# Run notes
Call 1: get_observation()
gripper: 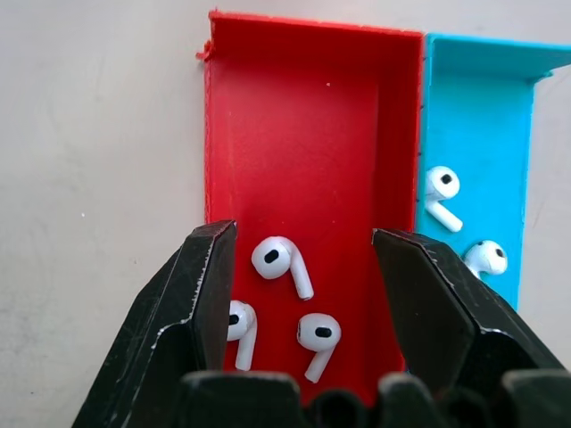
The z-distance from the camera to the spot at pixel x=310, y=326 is 14.5 centimeters.
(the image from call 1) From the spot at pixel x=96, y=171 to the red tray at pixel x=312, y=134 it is 8.7 centimeters.
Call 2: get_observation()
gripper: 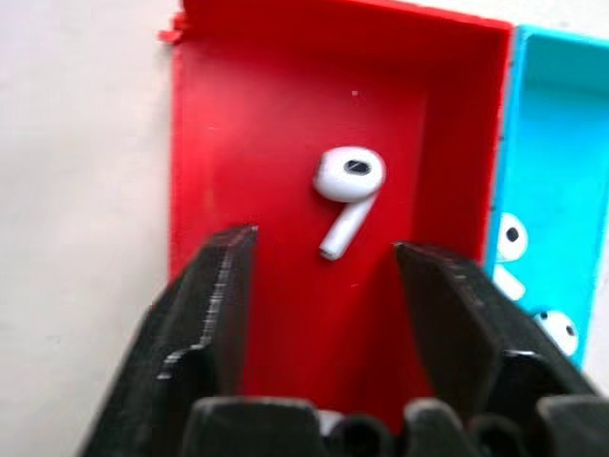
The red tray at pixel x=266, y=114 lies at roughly 10.2 centimeters from the camera.
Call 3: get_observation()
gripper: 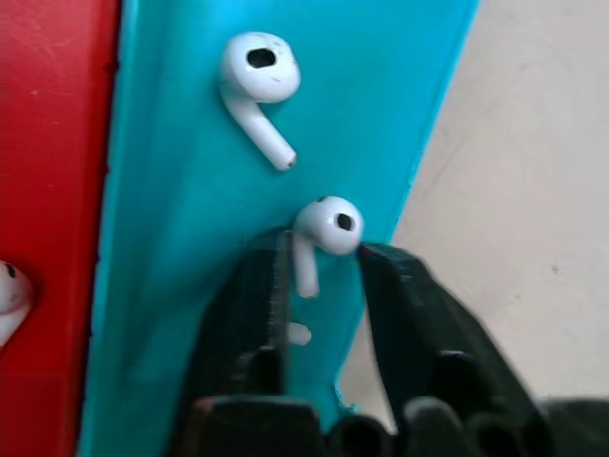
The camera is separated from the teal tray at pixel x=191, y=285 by 10.0 centimeters.
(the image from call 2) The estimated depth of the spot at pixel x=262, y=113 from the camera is 10.1 centimeters.
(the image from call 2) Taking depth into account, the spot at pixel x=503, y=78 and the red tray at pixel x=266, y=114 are 5.7 centimeters apart.
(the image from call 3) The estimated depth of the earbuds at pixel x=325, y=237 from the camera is 9.5 centimeters.
